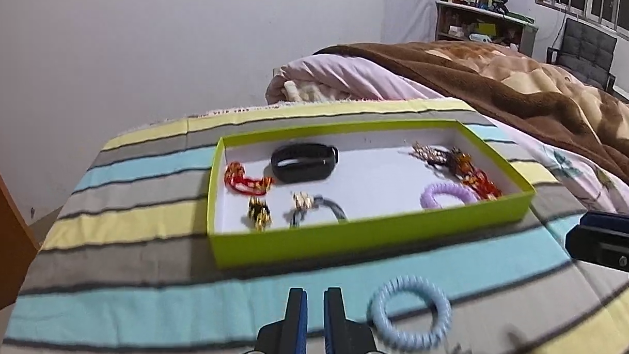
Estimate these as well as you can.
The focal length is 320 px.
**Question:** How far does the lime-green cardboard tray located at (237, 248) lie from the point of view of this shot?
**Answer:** 20.9 cm

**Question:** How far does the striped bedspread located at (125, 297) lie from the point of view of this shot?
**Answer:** 19.5 cm

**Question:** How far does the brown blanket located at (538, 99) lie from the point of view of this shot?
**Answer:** 58.6 cm

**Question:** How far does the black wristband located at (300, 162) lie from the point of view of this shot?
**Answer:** 29.5 cm

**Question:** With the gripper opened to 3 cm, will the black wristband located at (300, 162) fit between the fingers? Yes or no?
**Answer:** No

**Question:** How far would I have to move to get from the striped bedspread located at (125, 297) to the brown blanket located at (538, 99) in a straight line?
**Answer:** 83.9 cm

